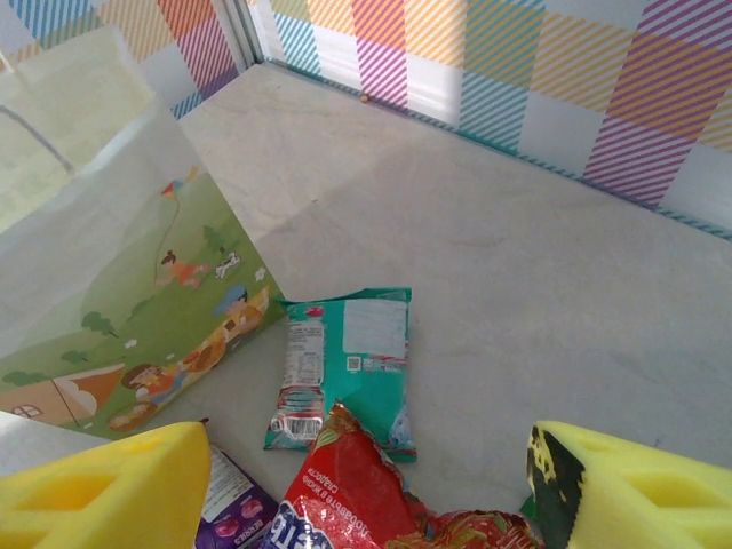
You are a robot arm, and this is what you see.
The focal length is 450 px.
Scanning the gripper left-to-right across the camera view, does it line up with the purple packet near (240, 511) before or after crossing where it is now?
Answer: Before.
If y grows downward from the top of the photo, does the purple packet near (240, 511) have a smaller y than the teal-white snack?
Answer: No.
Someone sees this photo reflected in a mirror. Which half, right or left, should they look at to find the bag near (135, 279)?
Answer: Right.
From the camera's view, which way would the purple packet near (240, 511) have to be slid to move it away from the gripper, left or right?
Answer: Left.
